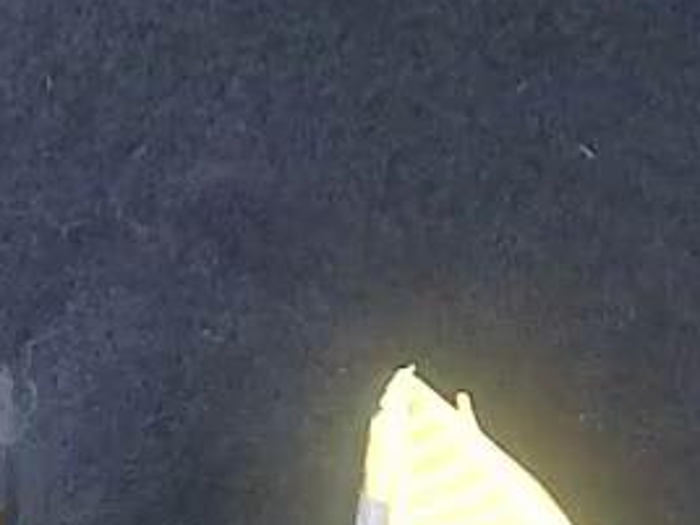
(1) What is the Euclidean distance between the surface at x=325, y=9 and the surface at x=583, y=14 in millimeters? Use a full sentence.
Solution: The direct distance between the surface at x=325, y=9 and the surface at x=583, y=14 works out to 46 millimetres.
(2) Estimate, in the real 3D scene, the distance from the surface at x=333, y=105 to the surface at x=118, y=518. (in millimeters) Use a full sentence.
Solution: The estimated distance from the surface at x=118, y=518 to the surface at x=333, y=105 is 75 millimetres.
(3) I want the one farther from the camera, the surface at x=118, y=518 or the surface at x=325, y=9. Use a full sentence.
Solution: Measured from the camera, the farther of the surface at x=118, y=518 and the surface at x=325, y=9 is the surface at x=325, y=9.
